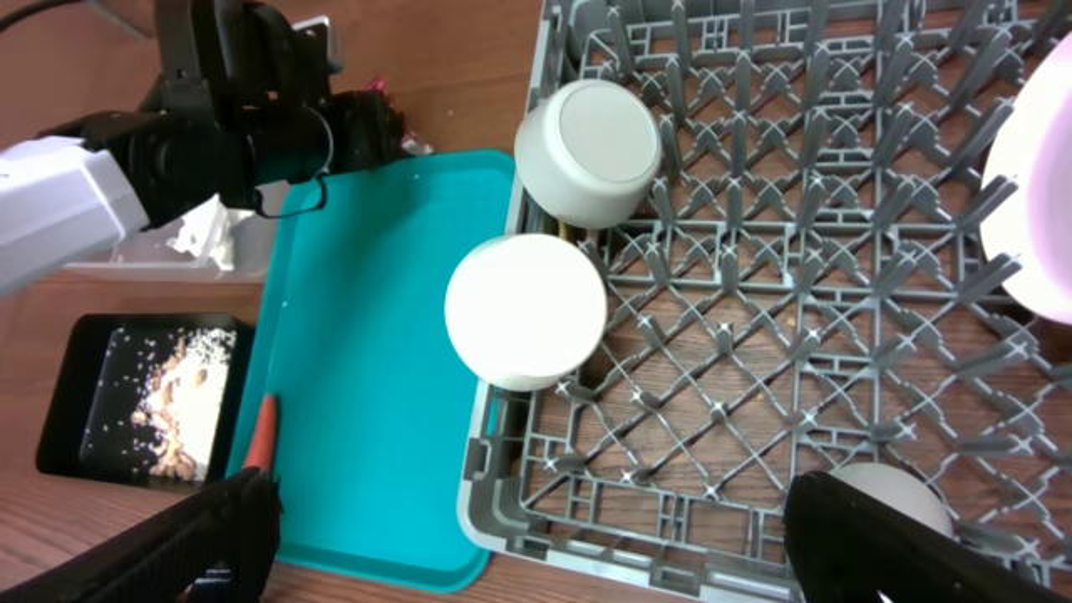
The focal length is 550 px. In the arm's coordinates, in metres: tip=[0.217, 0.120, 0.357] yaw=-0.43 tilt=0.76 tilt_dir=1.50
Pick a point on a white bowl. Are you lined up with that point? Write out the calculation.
White bowl: pixel (587, 143)
Going straight down, the gripper lands at: (676, 462)
Error right in the image ≈ -0.042 m
Error up in the image ≈ 0.223 m
Image right, in the arm's axes = (cos(yaw), sin(yaw)) = (cos(-0.43), sin(-0.43)) = (0.909, -0.417)
Image up, in the arm's axes = (-sin(yaw), cos(yaw)) = (0.417, 0.909)
Move = error right · image right + error up · image up = -0.042 · (0.909, -0.417) + 0.223 · (0.417, 0.909) = (0.055, 0.220) m
Goal = tip + move = (0.217, 0.120) + (0.055, 0.220) = (0.272, 0.340) m
Length of the move = √(0.055² + 0.220²) = 0.227 m
Lined up (within 0.02 m)? 0.227 ≥ 0.02, so no
